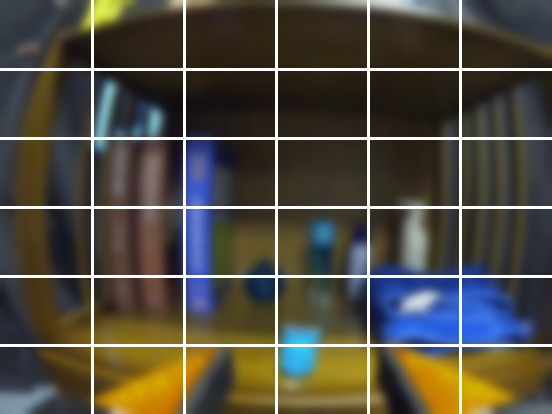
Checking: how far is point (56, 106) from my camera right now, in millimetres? 256 millimetres
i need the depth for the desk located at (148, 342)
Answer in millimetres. 288 millimetres
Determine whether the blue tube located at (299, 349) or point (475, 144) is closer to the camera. The blue tube located at (299, 349)
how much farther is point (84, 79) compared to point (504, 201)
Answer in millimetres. 571 millimetres
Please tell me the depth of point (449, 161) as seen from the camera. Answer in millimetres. 500 millimetres
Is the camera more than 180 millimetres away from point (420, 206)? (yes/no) Yes
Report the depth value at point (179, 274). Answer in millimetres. 449 millimetres
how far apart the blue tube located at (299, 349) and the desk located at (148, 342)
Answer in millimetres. 168 millimetres
